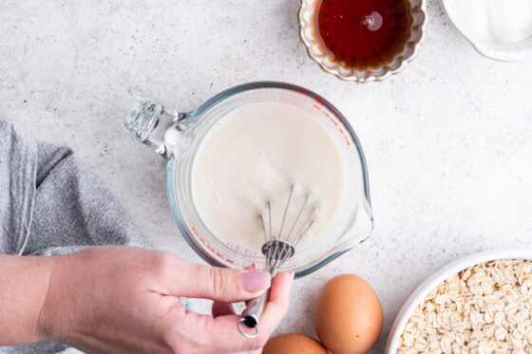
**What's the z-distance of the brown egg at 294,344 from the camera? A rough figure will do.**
21 in or so.

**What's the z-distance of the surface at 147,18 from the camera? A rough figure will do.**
22 in or so.

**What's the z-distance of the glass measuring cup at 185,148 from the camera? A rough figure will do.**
20 in or so.

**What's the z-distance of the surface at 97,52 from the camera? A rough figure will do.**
22 in or so.

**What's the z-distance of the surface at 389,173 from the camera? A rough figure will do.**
22 in or so.

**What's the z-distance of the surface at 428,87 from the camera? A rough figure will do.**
22 in or so.

